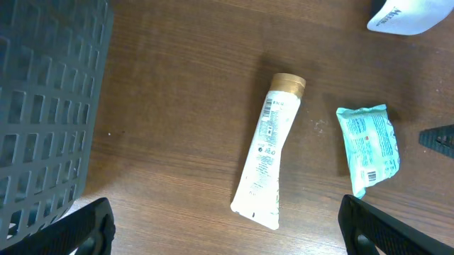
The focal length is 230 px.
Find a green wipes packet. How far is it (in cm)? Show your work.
Position in the image: (367, 130)
Edges: (362, 109), (377, 182)
Apparent size = √((377 − 362)² + (182 − 109)²) = 75 px
Real size ≈ 10.7 cm
Distance from the camera = focal length × real size / apparent size = 230 × 10.7 / 75 = 32.8 cm
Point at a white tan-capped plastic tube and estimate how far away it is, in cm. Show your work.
Position in the image: (256, 199)
Edges: (253, 220), (281, 73)
Apparent size = √((281 − 253)² + (220 − 73)²) = 150 px
Real size ≈ 21.1 cm
Distance from the camera = focal length × real size / apparent size = 230 × 21.1 / 150 = 32.4 cm
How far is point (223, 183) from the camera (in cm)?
35.5
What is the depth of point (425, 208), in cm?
36.1
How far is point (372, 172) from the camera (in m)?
0.311
